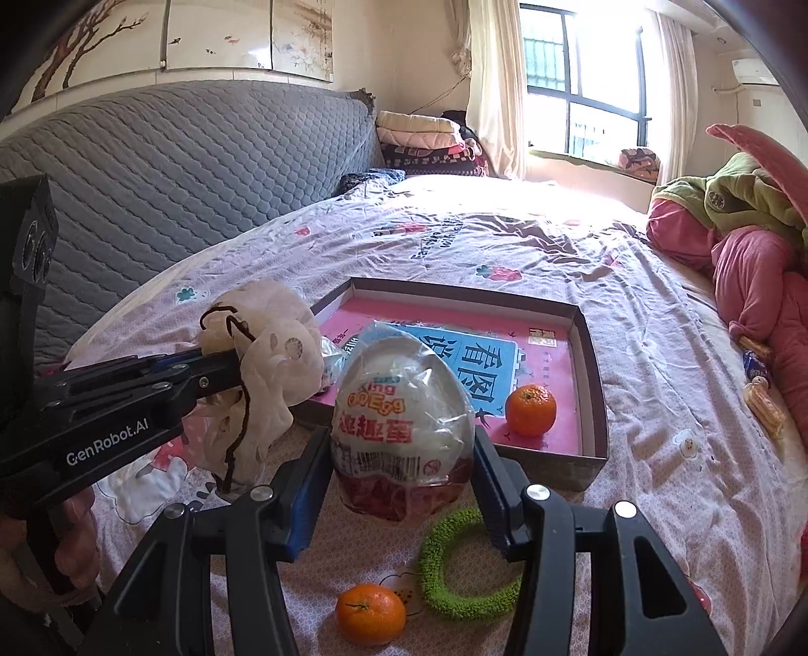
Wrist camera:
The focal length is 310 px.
[request] From the camera's spot, on which side of the wrapped toy egg near 404,408 should I tell someone to look for the mandarin near 530,409, right or left?
[reply] Right
[request] For a vector drawn from the wrapped toy egg near 404,408 to the mandarin near 530,409 in image coordinates, does its horizontal component point right or left?
[reply] Right
[request] Does the wrapped toy egg near 404,408 fail to be farther from the camera than the mandarin near 530,409?
[reply] Yes
[request] Should the photographer's focus distance for the wrapped toy egg near 404,408 be set nearer or farther compared with that for the mandarin near 530,409?
[reply] Nearer
